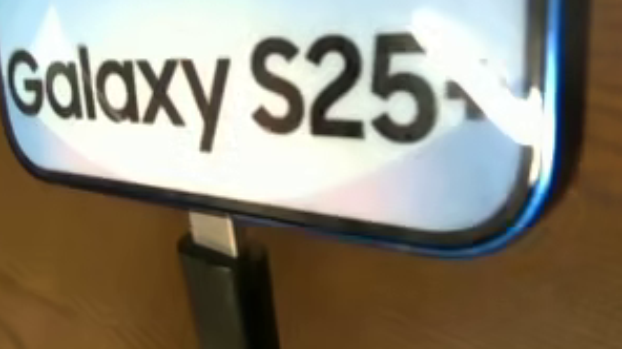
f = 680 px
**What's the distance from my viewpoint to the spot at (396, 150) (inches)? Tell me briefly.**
The spot at (396, 150) lies at roughly 2.5 in from the camera.

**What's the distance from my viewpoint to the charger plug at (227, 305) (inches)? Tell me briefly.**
The charger plug at (227, 305) lies at roughly 3.3 in from the camera.

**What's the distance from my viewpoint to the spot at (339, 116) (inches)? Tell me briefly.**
The spot at (339, 116) lies at roughly 2.5 in from the camera.

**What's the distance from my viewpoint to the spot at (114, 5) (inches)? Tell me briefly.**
The spot at (114, 5) lies at roughly 2.9 in from the camera.

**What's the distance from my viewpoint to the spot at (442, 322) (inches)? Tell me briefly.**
The spot at (442, 322) lies at roughly 12.9 in from the camera.

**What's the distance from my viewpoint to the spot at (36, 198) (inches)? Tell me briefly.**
The spot at (36, 198) lies at roughly 23.6 in from the camera.

